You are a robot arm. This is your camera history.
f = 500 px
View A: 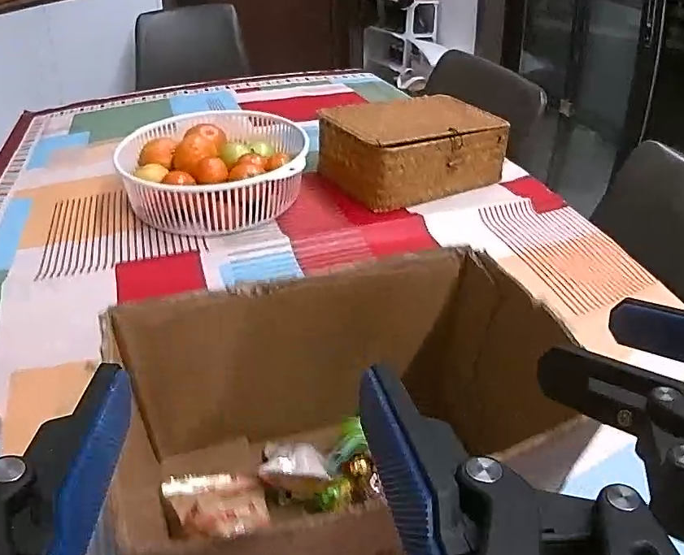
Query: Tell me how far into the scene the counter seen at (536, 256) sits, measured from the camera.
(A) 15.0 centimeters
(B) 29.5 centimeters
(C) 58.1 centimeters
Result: C
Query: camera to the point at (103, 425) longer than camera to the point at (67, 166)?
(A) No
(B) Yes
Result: A
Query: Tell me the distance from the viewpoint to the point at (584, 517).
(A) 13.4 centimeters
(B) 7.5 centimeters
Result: B
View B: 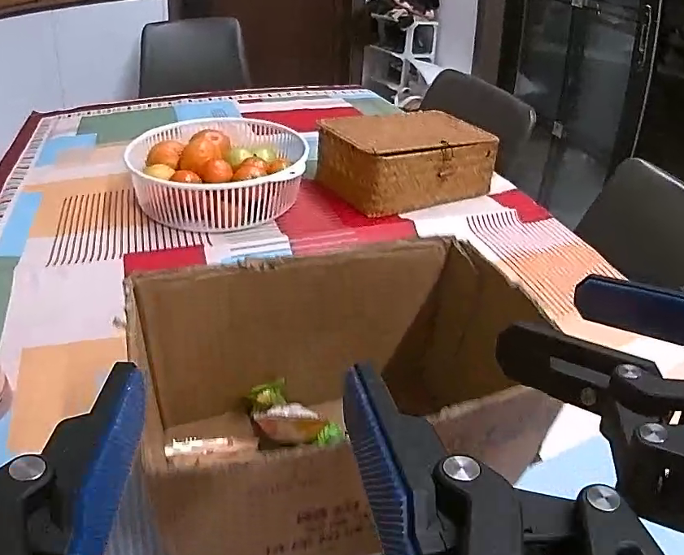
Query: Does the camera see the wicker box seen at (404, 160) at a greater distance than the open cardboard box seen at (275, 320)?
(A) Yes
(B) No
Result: A
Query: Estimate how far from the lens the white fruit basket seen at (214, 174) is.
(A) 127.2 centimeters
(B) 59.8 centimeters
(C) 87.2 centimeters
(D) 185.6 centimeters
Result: B
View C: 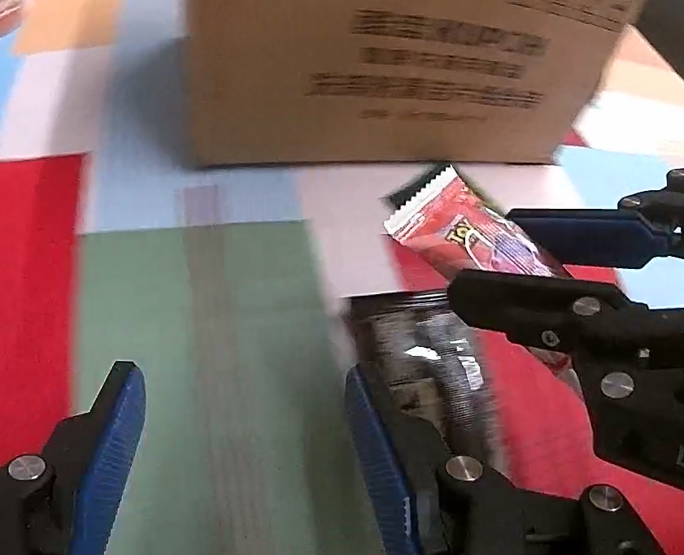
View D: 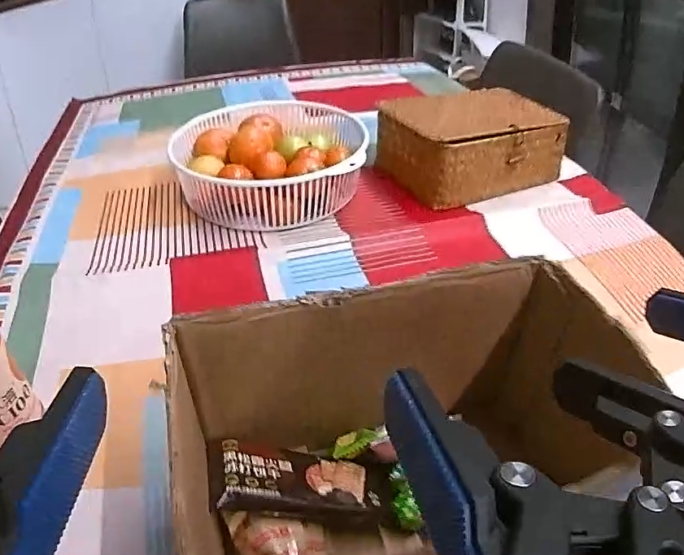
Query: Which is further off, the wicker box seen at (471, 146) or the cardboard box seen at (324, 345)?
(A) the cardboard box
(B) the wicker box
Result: B
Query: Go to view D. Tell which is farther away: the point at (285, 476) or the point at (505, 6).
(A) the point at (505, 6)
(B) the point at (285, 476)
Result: A
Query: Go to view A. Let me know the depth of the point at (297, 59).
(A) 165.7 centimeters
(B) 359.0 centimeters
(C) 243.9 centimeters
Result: C
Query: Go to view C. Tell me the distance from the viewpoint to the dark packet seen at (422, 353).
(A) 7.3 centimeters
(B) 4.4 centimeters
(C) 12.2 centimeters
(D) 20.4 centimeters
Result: D
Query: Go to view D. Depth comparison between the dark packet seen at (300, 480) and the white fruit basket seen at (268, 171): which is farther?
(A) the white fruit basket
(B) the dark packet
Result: A
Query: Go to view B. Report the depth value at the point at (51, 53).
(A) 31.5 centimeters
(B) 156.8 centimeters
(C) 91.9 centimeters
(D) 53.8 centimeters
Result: B
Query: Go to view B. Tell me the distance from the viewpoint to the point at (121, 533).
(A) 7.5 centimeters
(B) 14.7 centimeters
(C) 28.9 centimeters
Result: C
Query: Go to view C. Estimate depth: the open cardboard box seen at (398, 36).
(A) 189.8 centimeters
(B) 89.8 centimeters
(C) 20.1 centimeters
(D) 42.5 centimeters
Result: C
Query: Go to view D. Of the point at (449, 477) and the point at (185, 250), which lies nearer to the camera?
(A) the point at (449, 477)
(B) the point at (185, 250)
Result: A
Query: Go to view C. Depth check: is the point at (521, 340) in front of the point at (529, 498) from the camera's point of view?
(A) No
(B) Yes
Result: A
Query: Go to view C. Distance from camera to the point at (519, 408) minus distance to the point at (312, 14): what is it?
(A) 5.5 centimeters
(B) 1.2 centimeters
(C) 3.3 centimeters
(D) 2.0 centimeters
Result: C
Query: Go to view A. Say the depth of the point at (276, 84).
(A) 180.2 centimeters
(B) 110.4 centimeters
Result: B
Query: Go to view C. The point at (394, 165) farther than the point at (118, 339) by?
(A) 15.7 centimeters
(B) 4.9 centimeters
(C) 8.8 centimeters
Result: C
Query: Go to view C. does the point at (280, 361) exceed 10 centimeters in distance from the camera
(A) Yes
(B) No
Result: A
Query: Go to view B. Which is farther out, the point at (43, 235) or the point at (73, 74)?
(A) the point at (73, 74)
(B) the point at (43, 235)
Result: A
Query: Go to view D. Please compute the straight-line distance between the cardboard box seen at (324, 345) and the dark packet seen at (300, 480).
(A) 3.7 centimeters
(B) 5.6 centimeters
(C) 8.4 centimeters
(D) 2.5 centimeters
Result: C
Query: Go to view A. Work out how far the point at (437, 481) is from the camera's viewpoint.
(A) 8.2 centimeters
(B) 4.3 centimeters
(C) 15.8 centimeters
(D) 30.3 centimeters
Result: A
